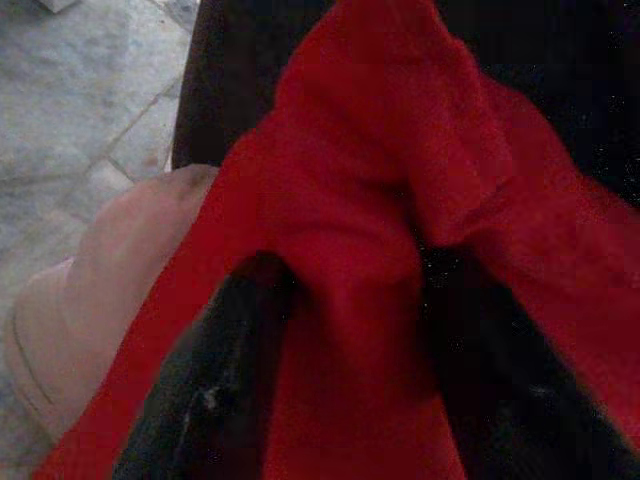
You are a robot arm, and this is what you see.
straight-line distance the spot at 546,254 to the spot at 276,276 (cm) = 5.9
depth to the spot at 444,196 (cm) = 7.7
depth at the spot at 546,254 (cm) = 8.9
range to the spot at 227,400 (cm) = 5.8
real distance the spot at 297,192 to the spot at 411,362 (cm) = 4.3
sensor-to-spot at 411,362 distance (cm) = 8.5
